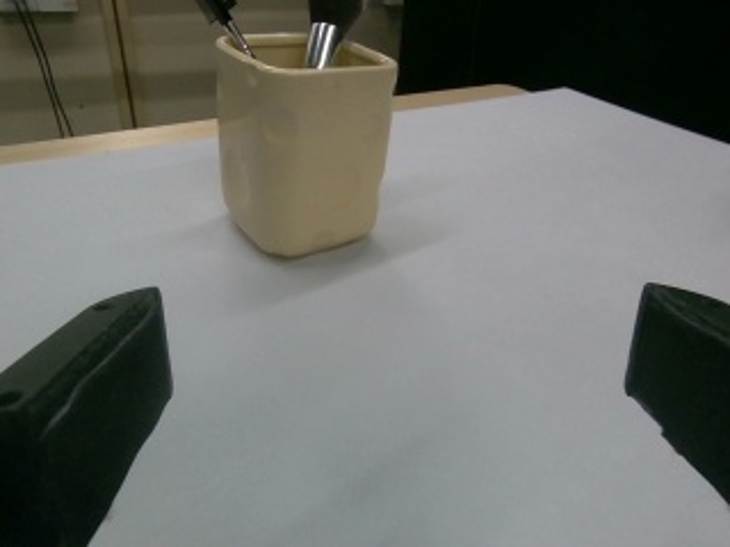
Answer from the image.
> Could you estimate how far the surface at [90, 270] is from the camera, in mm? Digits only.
265
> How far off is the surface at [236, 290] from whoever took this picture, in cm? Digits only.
26.6
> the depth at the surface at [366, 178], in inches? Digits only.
11.2
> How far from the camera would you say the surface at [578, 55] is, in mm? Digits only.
1204
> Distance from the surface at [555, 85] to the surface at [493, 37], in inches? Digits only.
10.5
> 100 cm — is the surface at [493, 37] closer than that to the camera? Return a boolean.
false
